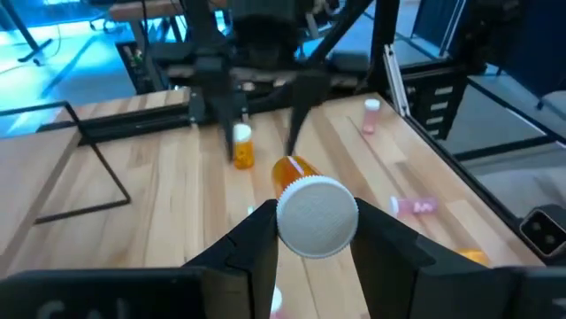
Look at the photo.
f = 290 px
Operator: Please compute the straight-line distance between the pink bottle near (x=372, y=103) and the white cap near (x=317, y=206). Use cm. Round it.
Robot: I get 48 centimetres.
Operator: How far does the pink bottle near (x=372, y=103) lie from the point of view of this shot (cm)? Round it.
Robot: It's about 53 centimetres away.
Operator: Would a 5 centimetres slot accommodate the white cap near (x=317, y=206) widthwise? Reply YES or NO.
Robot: YES
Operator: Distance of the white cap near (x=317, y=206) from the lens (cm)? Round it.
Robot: It's about 9 centimetres away.
